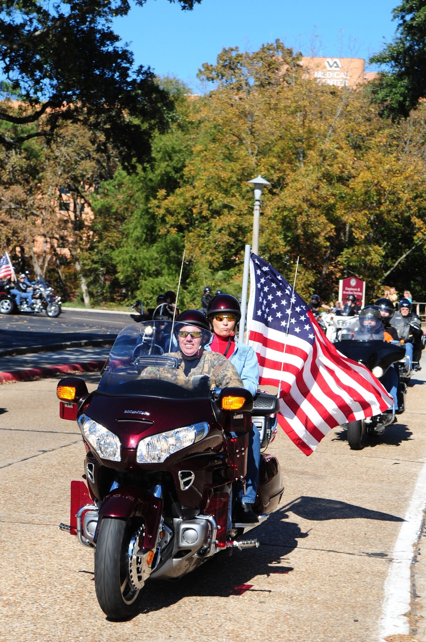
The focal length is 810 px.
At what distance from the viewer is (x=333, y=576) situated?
518 centimetres

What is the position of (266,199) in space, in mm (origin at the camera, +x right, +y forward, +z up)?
(2245, 33781, 5087)

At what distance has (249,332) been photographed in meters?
6.41

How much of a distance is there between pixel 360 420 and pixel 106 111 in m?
14.0

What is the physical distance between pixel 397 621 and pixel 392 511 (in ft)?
8.49

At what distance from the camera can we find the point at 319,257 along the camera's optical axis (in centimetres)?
3509

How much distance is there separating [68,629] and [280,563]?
1.80m

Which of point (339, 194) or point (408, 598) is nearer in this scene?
point (408, 598)

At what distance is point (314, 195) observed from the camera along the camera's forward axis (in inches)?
1261

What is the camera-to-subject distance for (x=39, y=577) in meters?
4.87

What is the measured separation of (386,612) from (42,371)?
40.5 feet

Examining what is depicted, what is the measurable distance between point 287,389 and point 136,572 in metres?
2.57

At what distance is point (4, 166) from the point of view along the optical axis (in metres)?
51.0

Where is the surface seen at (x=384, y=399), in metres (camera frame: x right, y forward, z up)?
(1.37, 6.43, -0.63)

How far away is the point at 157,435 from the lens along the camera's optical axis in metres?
4.08

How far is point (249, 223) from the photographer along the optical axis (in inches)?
1363

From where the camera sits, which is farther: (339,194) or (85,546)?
(339,194)

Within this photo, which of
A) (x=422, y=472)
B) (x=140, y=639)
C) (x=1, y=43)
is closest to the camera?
(x=140, y=639)

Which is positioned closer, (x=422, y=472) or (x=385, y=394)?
(x=385, y=394)

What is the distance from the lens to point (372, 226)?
116 ft

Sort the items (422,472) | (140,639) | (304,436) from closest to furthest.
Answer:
(140,639), (304,436), (422,472)

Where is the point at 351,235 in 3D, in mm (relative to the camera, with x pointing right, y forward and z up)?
(6041, 35281, 3731)

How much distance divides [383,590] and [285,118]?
99.8 ft
